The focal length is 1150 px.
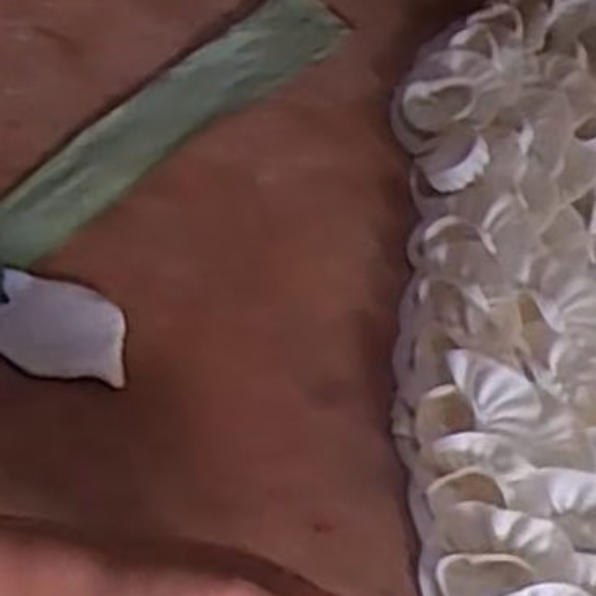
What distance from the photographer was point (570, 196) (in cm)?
66.2

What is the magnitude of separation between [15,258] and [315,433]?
0.199 m

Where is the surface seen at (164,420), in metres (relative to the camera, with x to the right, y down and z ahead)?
(-0.070, 0.064, 0.607)

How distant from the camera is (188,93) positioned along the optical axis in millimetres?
721

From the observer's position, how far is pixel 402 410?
61.8 centimetres

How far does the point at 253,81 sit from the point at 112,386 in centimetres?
23.3

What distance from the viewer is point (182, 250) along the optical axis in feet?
2.211

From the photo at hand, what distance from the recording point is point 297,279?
0.665 meters

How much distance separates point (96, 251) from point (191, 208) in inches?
2.58

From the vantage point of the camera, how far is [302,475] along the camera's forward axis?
0.595 meters

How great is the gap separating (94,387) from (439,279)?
0.654 feet

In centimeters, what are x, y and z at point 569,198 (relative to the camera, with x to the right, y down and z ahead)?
(15.6, -5.7, 66.2)

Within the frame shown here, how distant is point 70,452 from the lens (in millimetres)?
593

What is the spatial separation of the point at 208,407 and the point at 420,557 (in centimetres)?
13.5

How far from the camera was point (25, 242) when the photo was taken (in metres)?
0.659

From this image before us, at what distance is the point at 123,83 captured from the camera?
0.731 metres

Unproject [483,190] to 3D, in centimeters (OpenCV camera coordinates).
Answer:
(10.7, -6.2, 66.4)
